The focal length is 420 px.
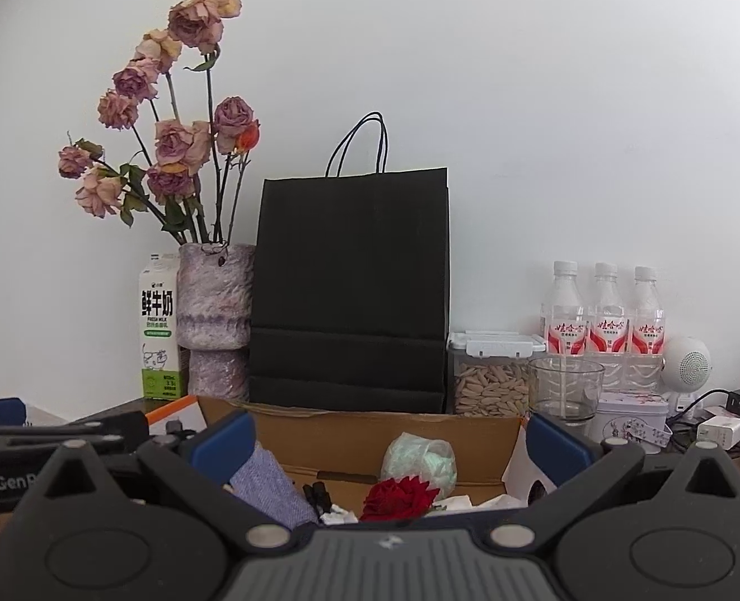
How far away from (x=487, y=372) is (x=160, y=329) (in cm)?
48.8

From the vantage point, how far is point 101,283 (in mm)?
756

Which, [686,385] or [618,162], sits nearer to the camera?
[686,385]

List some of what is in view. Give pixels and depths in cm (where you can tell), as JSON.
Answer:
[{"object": "lavender cloth", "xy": [271, 486], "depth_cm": 29.6}, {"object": "glass cup", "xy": [565, 388]}]

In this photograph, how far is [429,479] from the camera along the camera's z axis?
30.0 centimetres

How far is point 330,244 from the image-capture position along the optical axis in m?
0.52

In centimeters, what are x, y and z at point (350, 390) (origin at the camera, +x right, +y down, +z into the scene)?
(-2.5, 11.1, 50.6)

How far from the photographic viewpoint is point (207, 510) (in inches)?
2.35

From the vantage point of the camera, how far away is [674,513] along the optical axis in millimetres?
48

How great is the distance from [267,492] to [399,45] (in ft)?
2.15

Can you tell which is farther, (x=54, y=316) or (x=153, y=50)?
(x=54, y=316)

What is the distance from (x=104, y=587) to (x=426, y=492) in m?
0.27

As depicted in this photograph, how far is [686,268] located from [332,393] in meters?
0.55

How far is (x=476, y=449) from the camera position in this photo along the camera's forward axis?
1.168ft

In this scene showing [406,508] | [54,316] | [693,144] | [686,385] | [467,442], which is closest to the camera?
[406,508]

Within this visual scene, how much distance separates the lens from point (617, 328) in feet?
1.59

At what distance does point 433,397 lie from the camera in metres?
0.48

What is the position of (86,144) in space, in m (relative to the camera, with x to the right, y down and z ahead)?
(-0.467, -0.258, 0.531)
